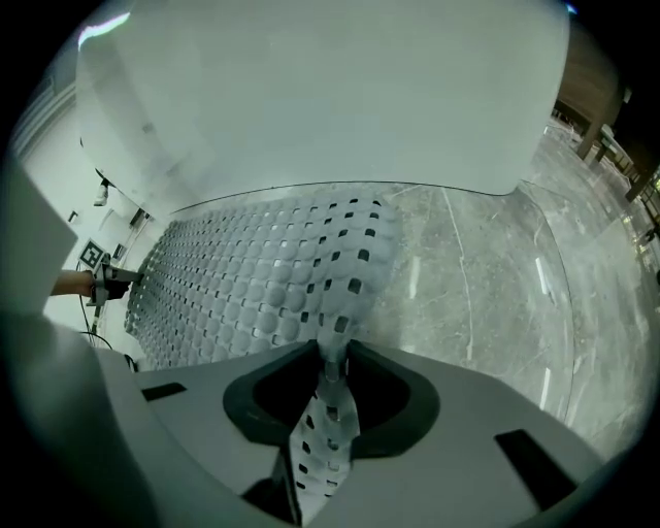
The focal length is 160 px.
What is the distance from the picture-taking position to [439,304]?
0.417ft

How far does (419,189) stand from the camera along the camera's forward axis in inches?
7.22

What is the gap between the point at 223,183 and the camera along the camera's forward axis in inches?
10.53

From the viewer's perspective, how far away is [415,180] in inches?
7.26

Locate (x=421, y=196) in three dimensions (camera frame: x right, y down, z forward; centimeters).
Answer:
(11.5, -9.0, 17.8)

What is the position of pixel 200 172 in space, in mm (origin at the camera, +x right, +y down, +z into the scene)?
(-288, -199, 245)

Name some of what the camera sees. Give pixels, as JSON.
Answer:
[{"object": "mat", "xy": [345, 277]}]

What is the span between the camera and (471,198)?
0.514ft

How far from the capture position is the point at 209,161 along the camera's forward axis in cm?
21.6

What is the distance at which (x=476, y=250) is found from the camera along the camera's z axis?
13.3 centimetres

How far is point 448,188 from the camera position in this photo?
17.3 cm

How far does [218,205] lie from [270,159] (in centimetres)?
20.9

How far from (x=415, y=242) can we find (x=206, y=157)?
1.221ft
